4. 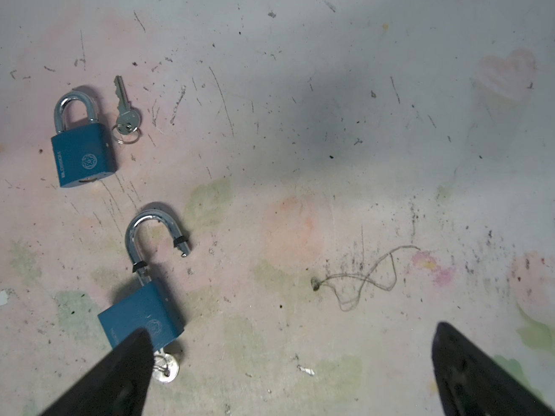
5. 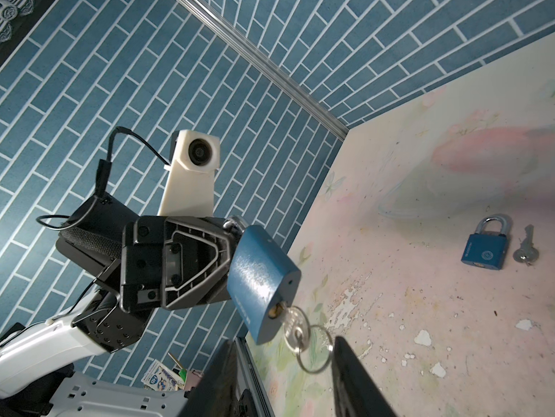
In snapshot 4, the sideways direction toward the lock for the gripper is left.
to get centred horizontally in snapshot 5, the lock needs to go left.
